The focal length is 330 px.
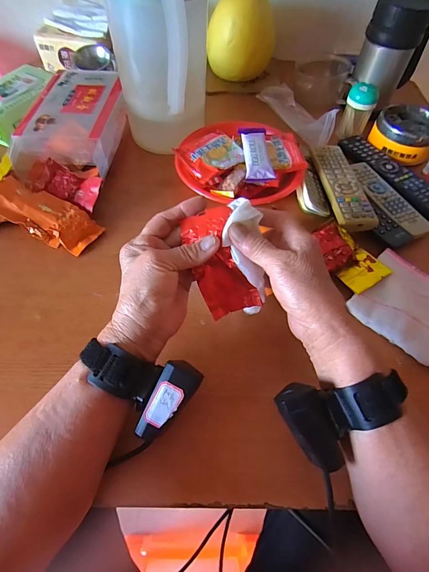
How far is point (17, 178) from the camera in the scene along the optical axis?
47.6cm

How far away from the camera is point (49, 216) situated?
1.448 ft

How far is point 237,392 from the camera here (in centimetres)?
35.3

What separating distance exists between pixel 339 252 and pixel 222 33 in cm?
49.2

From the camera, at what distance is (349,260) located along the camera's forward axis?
422 mm

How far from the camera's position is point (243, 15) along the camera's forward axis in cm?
58.8

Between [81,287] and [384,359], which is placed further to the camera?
[81,287]

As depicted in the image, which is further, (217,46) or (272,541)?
(217,46)

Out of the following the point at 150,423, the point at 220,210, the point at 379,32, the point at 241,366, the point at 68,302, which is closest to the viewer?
the point at 150,423

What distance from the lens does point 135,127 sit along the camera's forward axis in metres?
0.55

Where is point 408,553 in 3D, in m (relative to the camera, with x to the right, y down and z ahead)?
(0.142, 0.196, 0.244)

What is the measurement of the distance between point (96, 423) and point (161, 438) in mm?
78

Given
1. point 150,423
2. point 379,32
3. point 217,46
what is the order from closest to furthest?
point 150,423, point 379,32, point 217,46

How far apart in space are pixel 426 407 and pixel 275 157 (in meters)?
0.37

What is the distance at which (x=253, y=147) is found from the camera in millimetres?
477

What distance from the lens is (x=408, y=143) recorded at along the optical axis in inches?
21.17

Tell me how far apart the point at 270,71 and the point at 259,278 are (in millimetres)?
615

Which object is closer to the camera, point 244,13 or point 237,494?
point 237,494

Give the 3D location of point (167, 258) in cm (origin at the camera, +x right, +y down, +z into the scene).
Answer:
(-4.2, -2.4, 29.7)

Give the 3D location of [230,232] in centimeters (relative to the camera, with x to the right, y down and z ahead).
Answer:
(1.5, -4.9, 30.5)

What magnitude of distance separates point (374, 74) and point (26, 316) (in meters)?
0.68

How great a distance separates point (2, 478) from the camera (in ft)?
0.80

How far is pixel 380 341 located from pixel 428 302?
0.08 meters
